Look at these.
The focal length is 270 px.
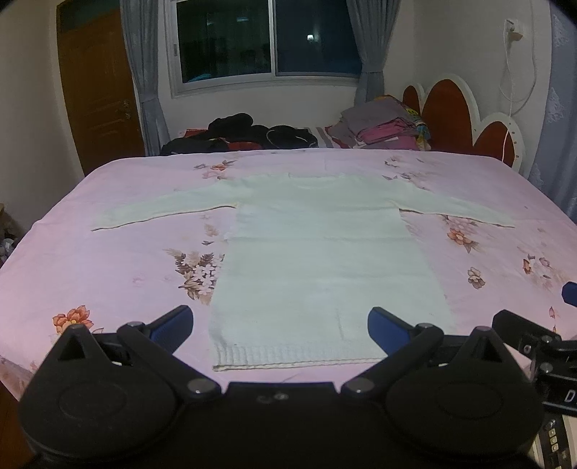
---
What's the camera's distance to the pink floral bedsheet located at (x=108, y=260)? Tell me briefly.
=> 45.9 centimeters or so.
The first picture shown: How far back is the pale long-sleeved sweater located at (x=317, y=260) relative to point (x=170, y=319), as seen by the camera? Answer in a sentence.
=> It's 34.7 centimeters farther away.
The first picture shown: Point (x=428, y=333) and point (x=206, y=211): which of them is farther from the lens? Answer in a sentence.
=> Point (x=206, y=211) lies farther out.
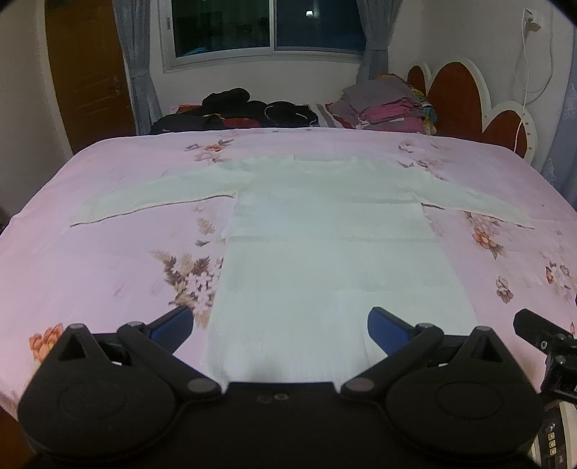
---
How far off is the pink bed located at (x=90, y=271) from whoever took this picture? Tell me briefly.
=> 35.9 centimeters, roughly.
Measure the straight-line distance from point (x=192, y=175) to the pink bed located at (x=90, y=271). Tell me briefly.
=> About 32.2 centimeters, straight-line.
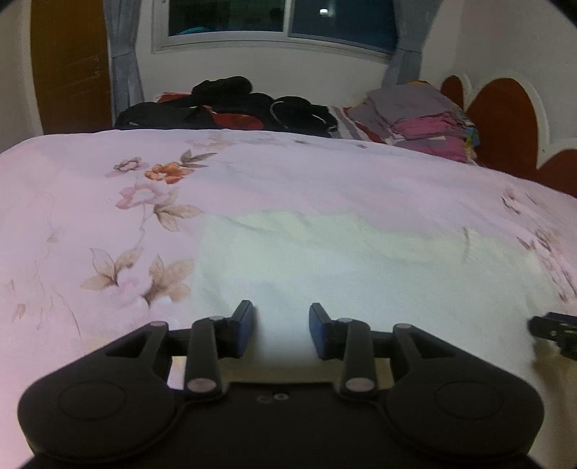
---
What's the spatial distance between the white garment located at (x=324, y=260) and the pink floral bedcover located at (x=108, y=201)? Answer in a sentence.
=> It comes to 23.6 centimeters.
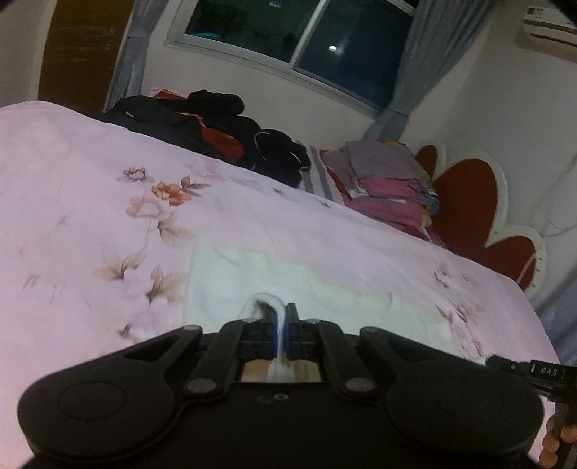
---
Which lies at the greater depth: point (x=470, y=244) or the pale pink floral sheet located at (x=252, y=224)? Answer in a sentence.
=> Point (x=470, y=244) is more distant.
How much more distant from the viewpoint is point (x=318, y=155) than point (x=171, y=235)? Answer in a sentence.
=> I'd say 143.6 centimeters.
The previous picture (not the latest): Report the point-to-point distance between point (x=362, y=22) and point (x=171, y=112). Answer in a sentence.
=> The distance is about 143.6 centimeters.
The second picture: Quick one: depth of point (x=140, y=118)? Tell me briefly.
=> 179.4 centimeters.
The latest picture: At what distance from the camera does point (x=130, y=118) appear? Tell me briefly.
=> Approximately 83.7 centimeters.
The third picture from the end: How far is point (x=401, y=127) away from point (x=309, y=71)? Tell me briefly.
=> Around 94.8 centimeters.
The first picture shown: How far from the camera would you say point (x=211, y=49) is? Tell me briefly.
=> 177.8 centimeters or so.
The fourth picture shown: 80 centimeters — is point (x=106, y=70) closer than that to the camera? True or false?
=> False
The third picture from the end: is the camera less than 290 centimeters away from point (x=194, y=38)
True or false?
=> True
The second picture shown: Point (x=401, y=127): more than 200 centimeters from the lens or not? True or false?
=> False
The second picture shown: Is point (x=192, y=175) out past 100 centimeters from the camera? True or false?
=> False
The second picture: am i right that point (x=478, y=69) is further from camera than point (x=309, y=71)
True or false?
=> False
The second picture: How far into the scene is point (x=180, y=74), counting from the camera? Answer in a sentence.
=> It's roughly 175.5 centimeters from the lens.
